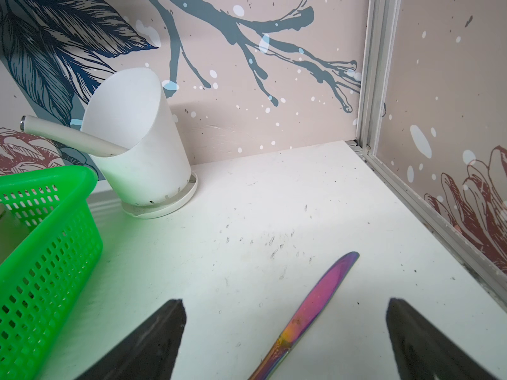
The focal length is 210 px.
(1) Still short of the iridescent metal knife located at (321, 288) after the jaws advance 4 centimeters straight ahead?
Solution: yes
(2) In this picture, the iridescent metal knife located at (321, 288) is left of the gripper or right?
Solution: right
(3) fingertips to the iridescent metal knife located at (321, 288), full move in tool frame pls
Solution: right 3.9 centimeters / down 10.0 centimeters / forward 9.4 centimeters
